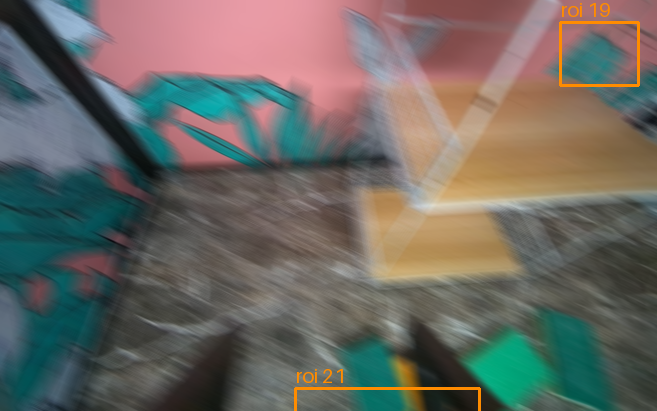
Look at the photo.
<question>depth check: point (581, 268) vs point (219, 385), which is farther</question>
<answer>Point (581, 268)</answer>
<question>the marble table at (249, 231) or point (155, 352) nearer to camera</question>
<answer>Point (155, 352)</answer>
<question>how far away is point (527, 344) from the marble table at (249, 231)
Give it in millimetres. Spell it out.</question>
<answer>Five hundred nine millimetres</answer>
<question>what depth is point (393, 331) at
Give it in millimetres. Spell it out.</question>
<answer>Three hundred eighty-five millimetres</answer>
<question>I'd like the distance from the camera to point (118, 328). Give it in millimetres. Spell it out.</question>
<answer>Three hundred seventy-five millimetres</answer>
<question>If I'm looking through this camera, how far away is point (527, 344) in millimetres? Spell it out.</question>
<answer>Three hundred sixty-two millimetres</answer>
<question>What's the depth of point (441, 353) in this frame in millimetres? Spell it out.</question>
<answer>Seventy-two millimetres</answer>
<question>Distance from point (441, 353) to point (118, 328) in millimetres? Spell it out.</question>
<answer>Five hundred one millimetres</answer>
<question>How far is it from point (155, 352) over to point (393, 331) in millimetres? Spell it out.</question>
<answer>Three hundred eighty-one millimetres</answer>
